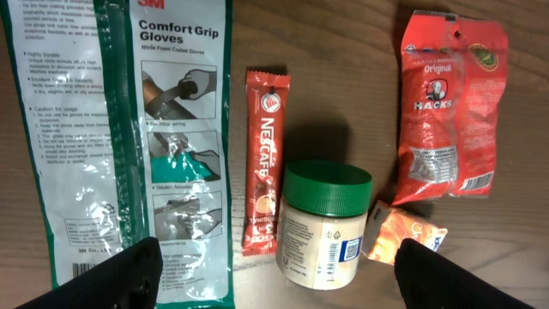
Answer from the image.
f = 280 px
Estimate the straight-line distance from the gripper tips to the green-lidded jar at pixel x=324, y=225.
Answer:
3.9 inches
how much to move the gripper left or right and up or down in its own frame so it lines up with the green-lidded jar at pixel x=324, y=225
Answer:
1.3 inches to the right, then 2.1 inches down
